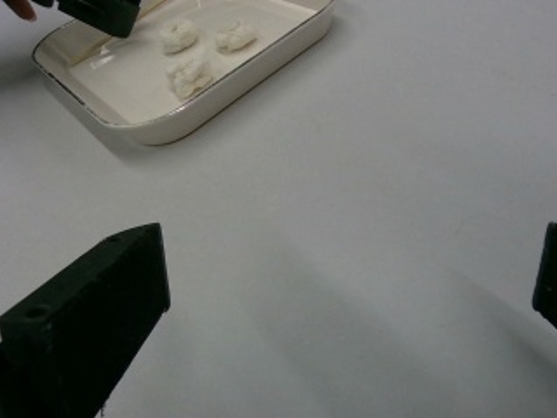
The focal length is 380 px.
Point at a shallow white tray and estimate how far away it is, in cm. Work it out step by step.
Pixel: (114, 91)
Endpoints: (57, 95), (321, 38)
Span in the image = sqrt((321 - 57)**2 + (95 - 38)**2) = 270 px
Real span ~ 16.3 cm
Distance from the camera = focal length * real span / span in the image = 380 * 16.3 / 270 = 22.9 cm
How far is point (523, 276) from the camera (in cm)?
11.6
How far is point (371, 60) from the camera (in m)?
0.197
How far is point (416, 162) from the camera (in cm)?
15.0
